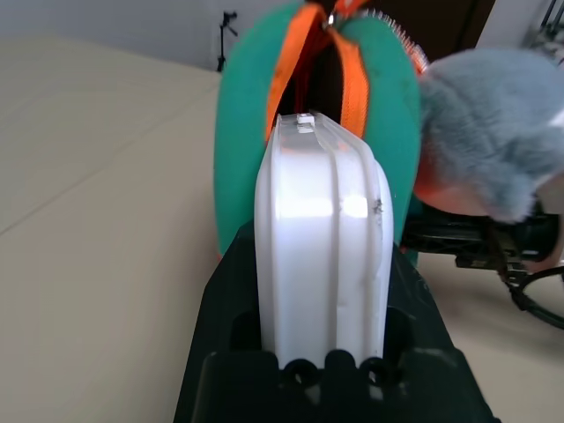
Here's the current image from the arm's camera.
Query: hey which is further back, the point at (400, 74) or the point at (331, 234)
Result: the point at (400, 74)
Query: The point at (336, 363) — depth?
Result: 6.4 cm
Query: Who's closer to the camera, the point at (400, 278) or the point at (391, 62)?
Result: the point at (400, 278)
